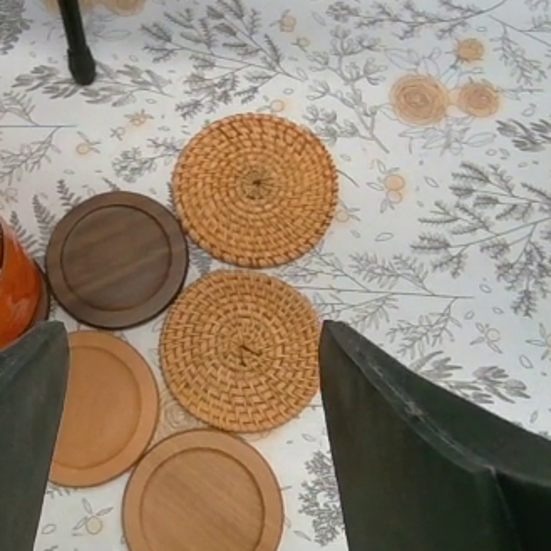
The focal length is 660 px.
Is the orange-brown wood coaster at (114, 401) neither right of the centre nor in the exact middle of the photo?
1. no
2. yes
2
Of the right or left border of the picture, which does the dark brown coaster at (118, 258) sit nearer to?
1. left
2. right
1
To get rid of the orange-brown wood coaster at (114, 401) with a single half-width crop, which side should I cut away, left or right?
1. left
2. right
1
